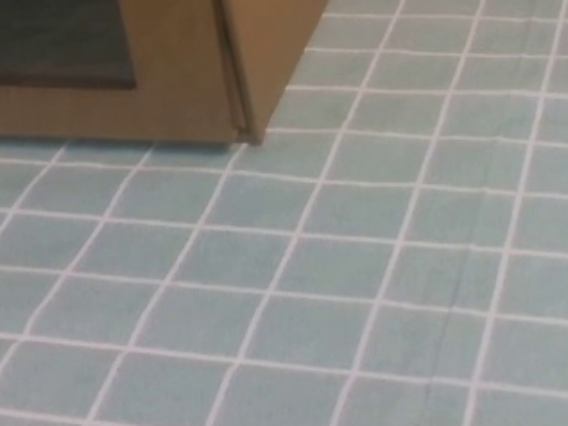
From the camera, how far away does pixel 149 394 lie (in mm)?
430

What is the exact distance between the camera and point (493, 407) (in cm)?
39.5

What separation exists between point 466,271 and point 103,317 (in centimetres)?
15.7

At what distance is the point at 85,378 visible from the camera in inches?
17.46

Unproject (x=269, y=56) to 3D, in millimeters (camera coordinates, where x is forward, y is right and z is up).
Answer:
(566, -7, 81)

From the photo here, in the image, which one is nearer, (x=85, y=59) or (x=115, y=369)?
(x=115, y=369)

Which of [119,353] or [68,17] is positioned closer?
[119,353]

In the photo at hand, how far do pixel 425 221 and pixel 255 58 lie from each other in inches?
4.95

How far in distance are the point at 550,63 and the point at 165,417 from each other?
29.2 centimetres

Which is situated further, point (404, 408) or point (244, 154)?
point (244, 154)

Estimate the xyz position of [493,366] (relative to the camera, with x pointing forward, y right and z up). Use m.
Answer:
(0.412, 0.081, -0.059)

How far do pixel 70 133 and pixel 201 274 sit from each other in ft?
0.457

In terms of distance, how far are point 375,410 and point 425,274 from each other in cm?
7.8

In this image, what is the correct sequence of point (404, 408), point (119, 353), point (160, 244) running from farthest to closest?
point (160, 244) → point (119, 353) → point (404, 408)

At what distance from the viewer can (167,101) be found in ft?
1.801

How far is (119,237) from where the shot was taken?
514mm

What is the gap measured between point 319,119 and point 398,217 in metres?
0.096

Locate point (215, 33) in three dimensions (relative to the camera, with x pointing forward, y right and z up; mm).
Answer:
(517, -32, 85)

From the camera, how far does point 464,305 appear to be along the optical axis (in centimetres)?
44.0

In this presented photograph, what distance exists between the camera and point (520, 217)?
1.572 feet

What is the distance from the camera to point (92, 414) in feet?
1.402

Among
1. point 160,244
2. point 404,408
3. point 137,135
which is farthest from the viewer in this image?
point 137,135

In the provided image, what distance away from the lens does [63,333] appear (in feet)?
1.534
